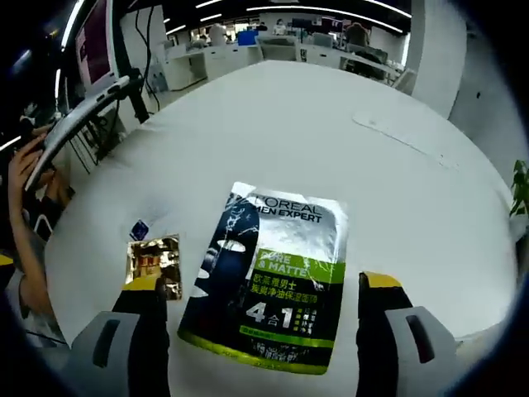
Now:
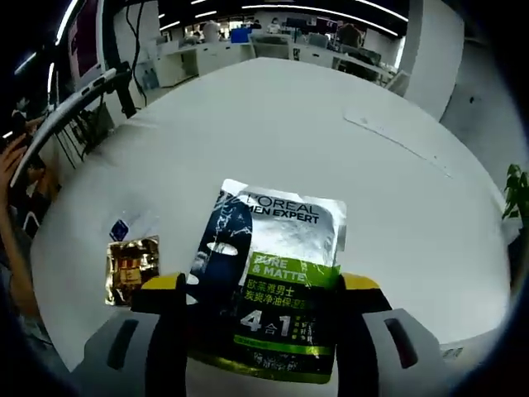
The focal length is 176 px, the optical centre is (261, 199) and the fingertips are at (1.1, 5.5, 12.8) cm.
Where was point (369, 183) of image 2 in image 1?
[373, 183]
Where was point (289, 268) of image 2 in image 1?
[292, 264]
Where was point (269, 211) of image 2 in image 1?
[275, 211]
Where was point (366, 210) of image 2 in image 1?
[368, 209]
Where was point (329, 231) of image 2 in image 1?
[331, 229]
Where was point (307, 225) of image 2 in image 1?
[311, 224]
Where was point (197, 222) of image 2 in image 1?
[209, 221]
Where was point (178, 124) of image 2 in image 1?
[191, 129]
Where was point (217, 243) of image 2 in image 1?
[227, 241]
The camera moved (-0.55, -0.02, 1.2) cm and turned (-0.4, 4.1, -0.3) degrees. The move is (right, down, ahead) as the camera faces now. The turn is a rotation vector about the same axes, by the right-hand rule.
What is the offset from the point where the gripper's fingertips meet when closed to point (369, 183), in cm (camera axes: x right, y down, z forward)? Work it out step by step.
Same point in image 1: (373, 183)
Lens distortion: too large to triangulate
Estimated depth: about 17.7 cm
Right of the camera: about 12.7 cm
Down from the camera: about -1.9 cm
Offset = (right, down, depth) - fingertips = (12.7, -1.9, 17.7) - (1.1, 5.5, 12.8) = (11.6, -7.4, 4.9) cm
Between the fingers? no
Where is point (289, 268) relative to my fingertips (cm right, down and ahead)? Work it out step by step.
Same point in image 1: (292, 264)
Lens distortion: small
Corrected for the turn = (292, 264) rotated by (0.4, -4.1, 0.3) degrees = (279, 262)
Shift in x = 279 - 289 = -10 px
Pixels from centre = 279 - 261 = 18 px
Depth = (focal length * move right - pixels from centre * move ahead) / shift = (176 * (-0.55) - 18 * 1.2) / (-10) = (-96.8 - 21.6) / (-10) = -118.4 / (-10) = 11.8 cm
Right of the camera: about 2.0 cm
Down from the camera: about 5.0 cm
Offset = (right, down, depth) - fingertips = (2.0, 5.0, 11.8) - (1.1, 5.5, 12.8) = (0.9, -0.5, -1.0) cm
Between the fingers? yes
